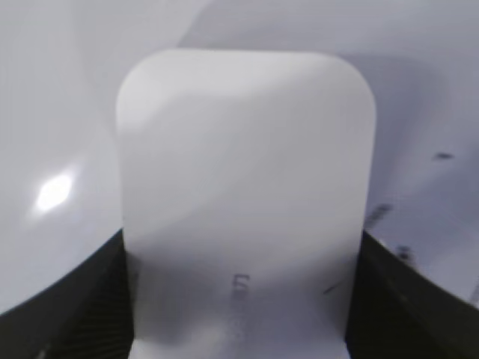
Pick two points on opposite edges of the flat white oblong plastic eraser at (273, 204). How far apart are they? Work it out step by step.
True span ≈ 5.9 cm
Endpoints: (123, 204), (365, 204)
Span in pixels = 365 - 123 = 242 px
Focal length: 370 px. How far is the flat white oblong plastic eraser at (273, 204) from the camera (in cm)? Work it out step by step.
Distance from the camera = focal length · true span / span in pixels = 370 · 5.9 / 242 = 9.0 cm
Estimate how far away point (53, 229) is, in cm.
13.7
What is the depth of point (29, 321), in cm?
6.7
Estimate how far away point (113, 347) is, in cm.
8.7
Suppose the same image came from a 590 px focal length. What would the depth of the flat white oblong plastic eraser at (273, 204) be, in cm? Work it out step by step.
Distance from the camera = focal length · true span / span in pixels = 590 · 5.9 / 242 = 14.4 cm
